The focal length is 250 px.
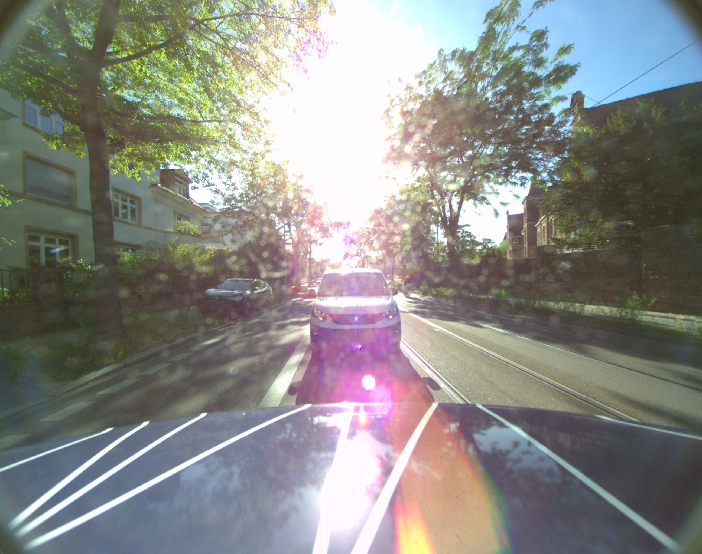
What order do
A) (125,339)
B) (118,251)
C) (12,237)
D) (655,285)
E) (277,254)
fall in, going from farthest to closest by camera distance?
(277,254)
(118,251)
(12,237)
(655,285)
(125,339)

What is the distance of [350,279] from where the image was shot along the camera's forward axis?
586cm

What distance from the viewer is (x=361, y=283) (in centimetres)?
589

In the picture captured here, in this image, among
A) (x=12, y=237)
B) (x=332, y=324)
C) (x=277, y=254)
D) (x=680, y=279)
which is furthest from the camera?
(x=277, y=254)

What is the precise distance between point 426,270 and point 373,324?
27.2 metres

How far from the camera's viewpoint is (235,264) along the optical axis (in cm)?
2262

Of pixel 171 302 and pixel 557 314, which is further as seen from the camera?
pixel 171 302

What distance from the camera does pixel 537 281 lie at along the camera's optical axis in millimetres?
13023

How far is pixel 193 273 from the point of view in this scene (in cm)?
1399

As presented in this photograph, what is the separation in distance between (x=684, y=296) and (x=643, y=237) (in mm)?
2113

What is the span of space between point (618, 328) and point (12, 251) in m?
21.0

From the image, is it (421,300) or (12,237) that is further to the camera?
(421,300)

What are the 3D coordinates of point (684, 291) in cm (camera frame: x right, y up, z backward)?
(1004, -35, -745)

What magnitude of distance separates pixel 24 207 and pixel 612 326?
70.1 feet

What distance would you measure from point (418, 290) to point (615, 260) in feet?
46.7

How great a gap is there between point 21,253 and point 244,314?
9.60m

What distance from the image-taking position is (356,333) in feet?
13.8

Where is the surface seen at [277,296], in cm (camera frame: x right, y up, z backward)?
(-508, -113, -1679)

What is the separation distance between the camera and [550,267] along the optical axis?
1221cm

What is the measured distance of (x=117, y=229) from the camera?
48.2 feet

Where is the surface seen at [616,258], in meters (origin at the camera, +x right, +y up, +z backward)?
(9.93, 0.81, -9.27)

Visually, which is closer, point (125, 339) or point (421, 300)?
point (125, 339)

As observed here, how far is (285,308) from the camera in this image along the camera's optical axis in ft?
45.7
